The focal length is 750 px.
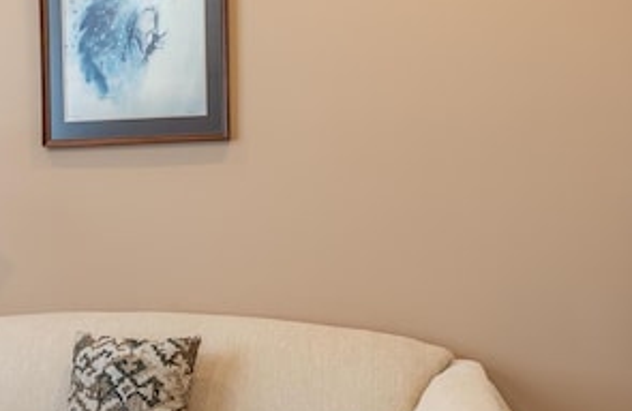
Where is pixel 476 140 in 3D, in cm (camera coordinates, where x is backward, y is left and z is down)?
(-241, -47, -19)

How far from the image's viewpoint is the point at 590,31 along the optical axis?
7.81 feet

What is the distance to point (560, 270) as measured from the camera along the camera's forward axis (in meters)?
2.38

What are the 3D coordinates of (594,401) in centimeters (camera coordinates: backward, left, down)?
(-236, -80, 58)

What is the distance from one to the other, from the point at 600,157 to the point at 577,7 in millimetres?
443

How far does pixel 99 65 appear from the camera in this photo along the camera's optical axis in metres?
2.55

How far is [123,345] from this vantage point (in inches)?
83.6

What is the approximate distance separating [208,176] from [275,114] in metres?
0.30

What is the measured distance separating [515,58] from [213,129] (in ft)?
3.11

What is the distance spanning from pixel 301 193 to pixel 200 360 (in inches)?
25.0

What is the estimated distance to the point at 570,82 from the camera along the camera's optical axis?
238cm

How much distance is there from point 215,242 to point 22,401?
2.65 ft

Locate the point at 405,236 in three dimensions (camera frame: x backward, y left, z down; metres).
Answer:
(-2.44, -0.27, 0.10)

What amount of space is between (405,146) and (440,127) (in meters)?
0.12

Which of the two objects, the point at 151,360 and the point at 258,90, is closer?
the point at 151,360

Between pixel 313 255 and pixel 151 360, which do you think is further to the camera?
pixel 313 255

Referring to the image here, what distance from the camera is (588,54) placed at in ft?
7.81

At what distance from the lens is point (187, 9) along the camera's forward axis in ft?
8.23

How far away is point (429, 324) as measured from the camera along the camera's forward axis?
243 cm

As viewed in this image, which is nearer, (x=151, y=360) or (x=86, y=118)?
(x=151, y=360)

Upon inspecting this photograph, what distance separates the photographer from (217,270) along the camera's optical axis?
8.25ft
